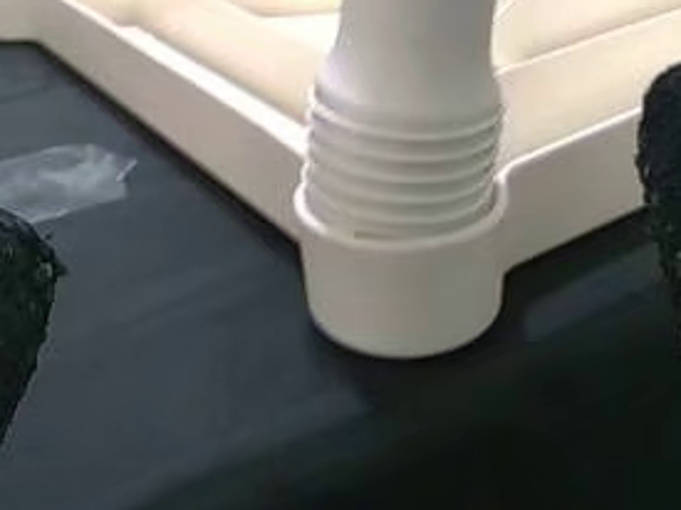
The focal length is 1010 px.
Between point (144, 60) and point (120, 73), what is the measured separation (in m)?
0.030

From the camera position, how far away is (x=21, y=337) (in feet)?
0.302

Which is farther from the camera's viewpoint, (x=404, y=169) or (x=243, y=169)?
(x=243, y=169)

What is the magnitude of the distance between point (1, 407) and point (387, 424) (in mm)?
177

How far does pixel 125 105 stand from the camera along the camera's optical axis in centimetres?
42.2

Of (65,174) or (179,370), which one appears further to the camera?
(65,174)

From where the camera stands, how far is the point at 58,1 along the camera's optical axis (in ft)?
1.521

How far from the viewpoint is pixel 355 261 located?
25.4cm

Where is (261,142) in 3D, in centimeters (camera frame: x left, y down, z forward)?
(2.7, -3.8, 32.7)

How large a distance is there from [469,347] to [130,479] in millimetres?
95

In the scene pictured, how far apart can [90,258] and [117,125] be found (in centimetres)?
10.7

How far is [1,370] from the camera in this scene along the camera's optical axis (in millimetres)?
87

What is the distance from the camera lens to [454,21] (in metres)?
0.226

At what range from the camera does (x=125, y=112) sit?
0.424m

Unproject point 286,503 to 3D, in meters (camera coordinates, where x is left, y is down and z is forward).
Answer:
(0.013, 0.058, 0.243)

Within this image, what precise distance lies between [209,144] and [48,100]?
0.389 ft

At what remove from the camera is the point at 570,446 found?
0.903ft

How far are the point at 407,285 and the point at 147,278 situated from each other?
0.096m

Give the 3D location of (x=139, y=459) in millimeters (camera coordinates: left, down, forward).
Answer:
(49, 49, 247)

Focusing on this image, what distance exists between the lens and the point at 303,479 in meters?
0.246

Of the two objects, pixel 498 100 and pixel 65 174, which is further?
pixel 65 174

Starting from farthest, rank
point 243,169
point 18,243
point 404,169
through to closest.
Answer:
1. point 243,169
2. point 404,169
3. point 18,243

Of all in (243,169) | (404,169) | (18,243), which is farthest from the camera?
(243,169)
